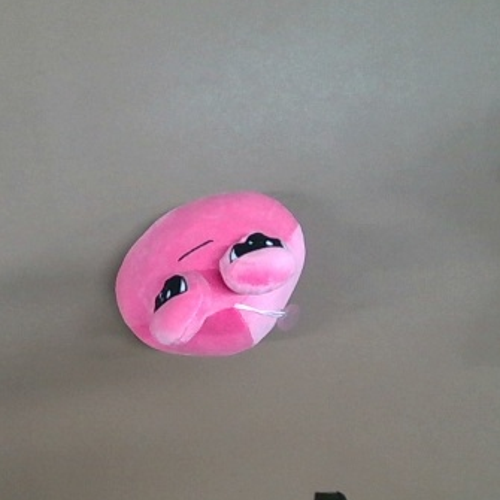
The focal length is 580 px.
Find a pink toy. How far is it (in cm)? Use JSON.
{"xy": [206, 281], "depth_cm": 46.5}
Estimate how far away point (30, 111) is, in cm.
59.9
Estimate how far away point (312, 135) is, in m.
0.598
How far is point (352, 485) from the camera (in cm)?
67.8
